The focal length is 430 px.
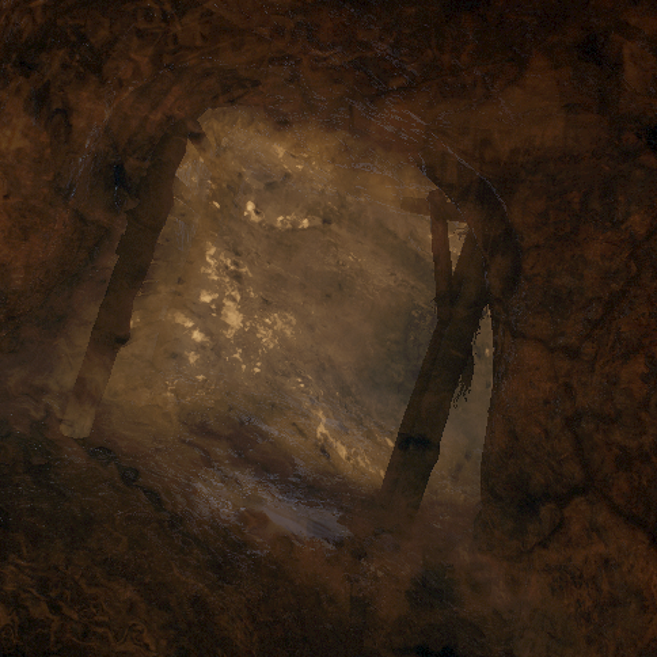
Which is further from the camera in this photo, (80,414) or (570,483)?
(80,414)

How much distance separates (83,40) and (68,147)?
92 centimetres

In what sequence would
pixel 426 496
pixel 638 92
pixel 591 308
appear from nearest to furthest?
pixel 638 92
pixel 591 308
pixel 426 496

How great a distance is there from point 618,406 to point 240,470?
14.6ft

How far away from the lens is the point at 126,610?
315cm

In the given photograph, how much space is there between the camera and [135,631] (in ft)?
9.96

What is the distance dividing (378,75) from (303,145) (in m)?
2.83

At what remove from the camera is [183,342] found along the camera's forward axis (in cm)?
1042

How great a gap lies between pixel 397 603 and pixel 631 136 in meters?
4.36

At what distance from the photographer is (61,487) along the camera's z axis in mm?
4181

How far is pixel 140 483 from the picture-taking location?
14.9 feet

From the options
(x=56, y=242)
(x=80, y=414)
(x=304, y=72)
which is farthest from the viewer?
(x=80, y=414)

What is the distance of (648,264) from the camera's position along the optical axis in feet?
10.5

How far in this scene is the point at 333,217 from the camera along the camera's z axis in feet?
31.5

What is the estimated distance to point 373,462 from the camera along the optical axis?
7787 millimetres

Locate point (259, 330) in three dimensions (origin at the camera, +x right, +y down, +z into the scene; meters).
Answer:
(-1.60, 0.00, 10.38)

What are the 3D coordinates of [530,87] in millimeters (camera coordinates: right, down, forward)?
(1583, -1892, 3182)

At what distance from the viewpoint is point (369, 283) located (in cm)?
1039

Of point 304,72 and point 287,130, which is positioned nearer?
point 304,72

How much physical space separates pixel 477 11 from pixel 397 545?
5.28 m

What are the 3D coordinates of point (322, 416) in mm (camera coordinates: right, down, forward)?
(-109, 1825, 9515)

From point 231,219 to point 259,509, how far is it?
7113 mm

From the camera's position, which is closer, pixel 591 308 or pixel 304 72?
pixel 591 308
